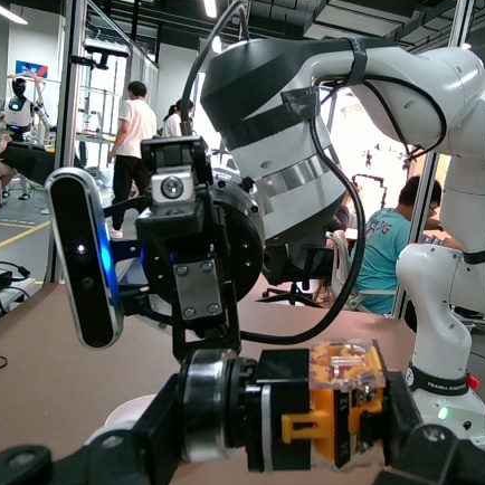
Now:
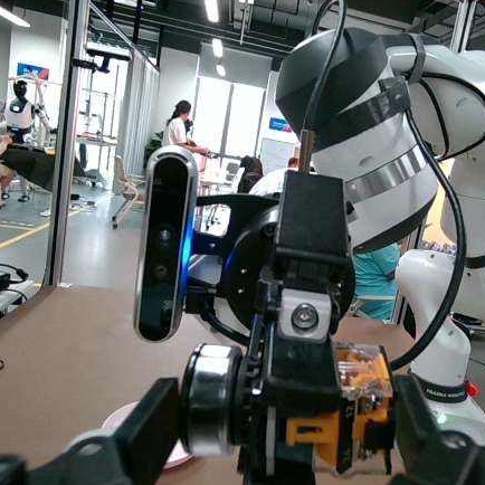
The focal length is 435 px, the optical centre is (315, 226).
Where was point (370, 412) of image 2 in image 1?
[364, 404]
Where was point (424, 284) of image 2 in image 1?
[424, 278]
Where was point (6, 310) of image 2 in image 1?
[8, 307]
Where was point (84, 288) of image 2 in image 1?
hidden
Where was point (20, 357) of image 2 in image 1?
[23, 354]
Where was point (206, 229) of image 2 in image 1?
moved
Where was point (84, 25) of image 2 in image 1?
[82, 21]
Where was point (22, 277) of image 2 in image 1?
[24, 275]
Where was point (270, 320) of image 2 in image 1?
moved
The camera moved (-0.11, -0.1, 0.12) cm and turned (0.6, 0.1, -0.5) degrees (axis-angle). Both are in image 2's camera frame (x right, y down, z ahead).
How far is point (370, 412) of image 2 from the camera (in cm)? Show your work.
In image 1: (364, 404)
Lens distortion: small
Without the rotation = (364, 404) rotated by (-0.6, -0.1, 0.5) degrees = (362, 410)
Shift in x = 362 - 370 = -8 px, too small to triangulate
Depth by eye ≈ 13.6 cm
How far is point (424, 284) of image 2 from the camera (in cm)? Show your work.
In image 1: (424, 278)
Lens distortion: small
Without the rotation = (424, 278) rotated by (-0.6, -0.1, 0.5) degrees = (423, 284)
Shift in x = 423 - 424 = -1 px, too small to triangulate
Depth by eye ≈ 85.6 cm
